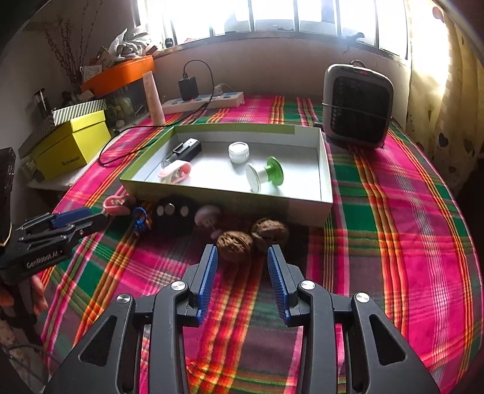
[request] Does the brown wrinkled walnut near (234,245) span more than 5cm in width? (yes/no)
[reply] no
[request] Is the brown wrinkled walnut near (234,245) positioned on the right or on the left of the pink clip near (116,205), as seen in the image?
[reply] right
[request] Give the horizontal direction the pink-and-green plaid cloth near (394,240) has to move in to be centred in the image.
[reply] left
